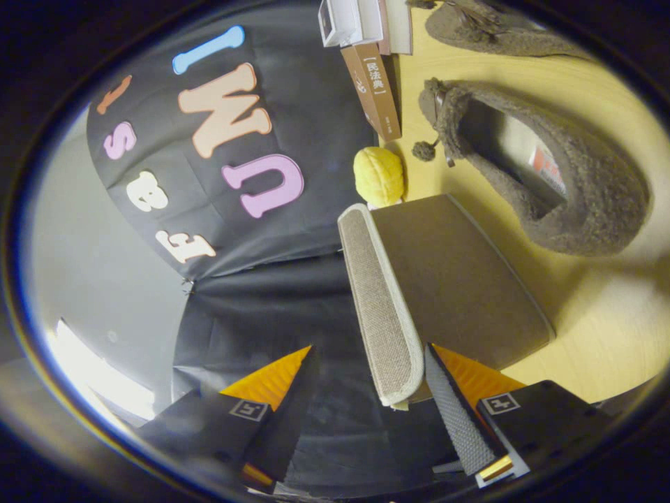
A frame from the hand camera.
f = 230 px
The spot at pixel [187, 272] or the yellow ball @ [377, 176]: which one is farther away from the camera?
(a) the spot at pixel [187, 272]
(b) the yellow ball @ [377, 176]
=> (a)
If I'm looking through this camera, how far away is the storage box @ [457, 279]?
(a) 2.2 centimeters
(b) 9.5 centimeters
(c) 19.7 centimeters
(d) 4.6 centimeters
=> (c)
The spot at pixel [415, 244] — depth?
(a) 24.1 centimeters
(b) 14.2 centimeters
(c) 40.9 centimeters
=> (a)
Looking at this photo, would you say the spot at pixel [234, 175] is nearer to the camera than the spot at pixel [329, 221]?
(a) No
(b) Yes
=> (b)
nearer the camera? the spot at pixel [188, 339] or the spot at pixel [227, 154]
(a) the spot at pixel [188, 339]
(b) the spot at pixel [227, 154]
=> (b)
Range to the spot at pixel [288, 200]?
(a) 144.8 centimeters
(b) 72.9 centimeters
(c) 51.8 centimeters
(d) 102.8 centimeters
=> (d)
